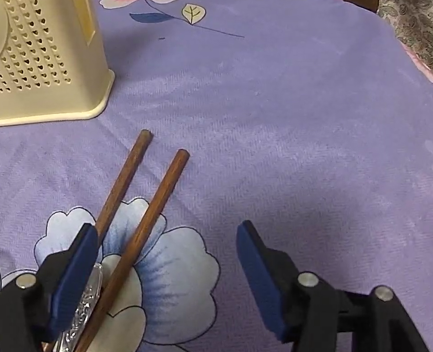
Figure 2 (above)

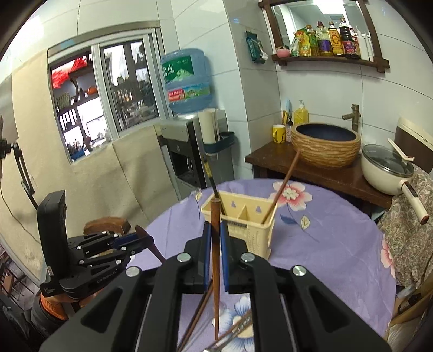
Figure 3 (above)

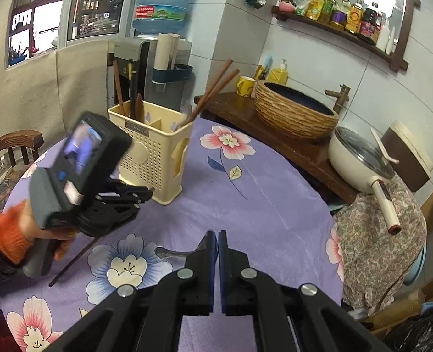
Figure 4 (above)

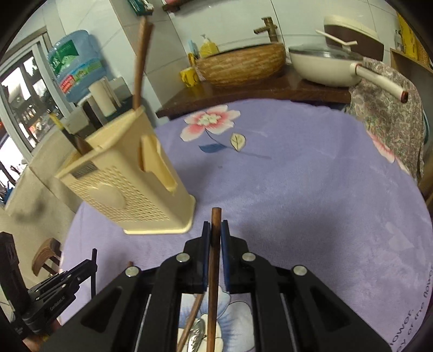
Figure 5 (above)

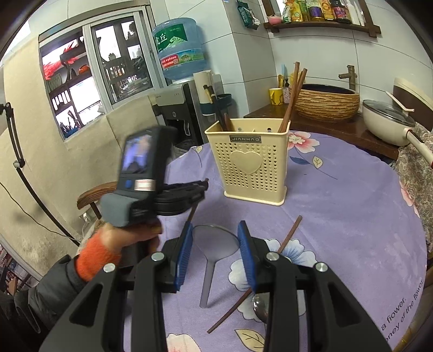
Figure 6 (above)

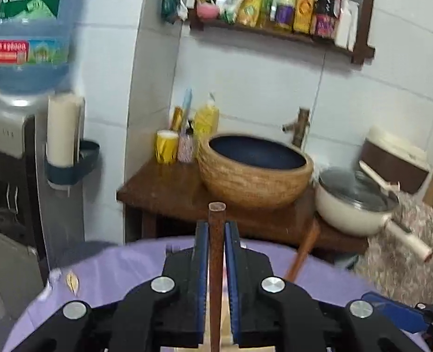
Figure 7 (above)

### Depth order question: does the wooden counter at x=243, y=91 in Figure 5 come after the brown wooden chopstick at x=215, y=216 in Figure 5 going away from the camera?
Yes

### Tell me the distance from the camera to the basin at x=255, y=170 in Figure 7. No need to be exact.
79 cm

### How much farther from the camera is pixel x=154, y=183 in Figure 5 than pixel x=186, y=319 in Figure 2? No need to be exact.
4 cm

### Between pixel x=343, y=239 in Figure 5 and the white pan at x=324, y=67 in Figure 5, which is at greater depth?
The white pan at x=324, y=67 in Figure 5

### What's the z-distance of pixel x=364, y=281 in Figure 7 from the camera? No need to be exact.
59 cm

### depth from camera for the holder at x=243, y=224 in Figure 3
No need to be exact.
29 cm

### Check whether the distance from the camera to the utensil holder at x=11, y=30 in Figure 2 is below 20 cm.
Yes

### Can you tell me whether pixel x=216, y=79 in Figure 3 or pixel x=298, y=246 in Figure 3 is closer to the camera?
Pixel x=298, y=246 in Figure 3

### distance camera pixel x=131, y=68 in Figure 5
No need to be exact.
58 cm

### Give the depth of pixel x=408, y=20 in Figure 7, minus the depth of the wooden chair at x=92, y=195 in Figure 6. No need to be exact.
36 cm

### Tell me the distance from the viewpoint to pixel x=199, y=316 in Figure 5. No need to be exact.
14 cm

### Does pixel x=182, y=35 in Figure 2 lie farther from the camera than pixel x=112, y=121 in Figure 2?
Yes

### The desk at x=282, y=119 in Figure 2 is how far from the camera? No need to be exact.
19 cm

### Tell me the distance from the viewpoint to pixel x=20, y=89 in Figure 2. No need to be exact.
17 cm

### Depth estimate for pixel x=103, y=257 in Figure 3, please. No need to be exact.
14 cm

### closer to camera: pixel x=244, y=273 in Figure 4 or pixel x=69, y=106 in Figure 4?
Pixel x=244, y=273 in Figure 4

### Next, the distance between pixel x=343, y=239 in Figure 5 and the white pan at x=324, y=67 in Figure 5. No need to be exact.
47 cm

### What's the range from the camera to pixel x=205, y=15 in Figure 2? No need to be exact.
29 cm

